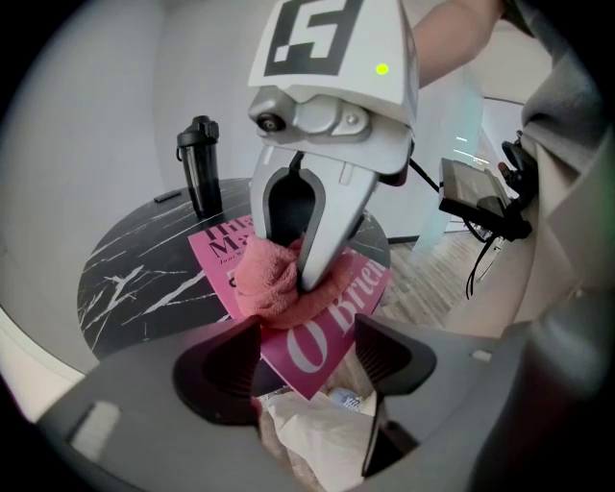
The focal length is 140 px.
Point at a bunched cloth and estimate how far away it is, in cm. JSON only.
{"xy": [270, 283], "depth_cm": 10.9}
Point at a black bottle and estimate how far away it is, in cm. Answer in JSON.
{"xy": [199, 168], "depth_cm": 24.0}
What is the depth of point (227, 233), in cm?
20.0
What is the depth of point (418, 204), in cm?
125.0
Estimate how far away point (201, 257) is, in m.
0.155
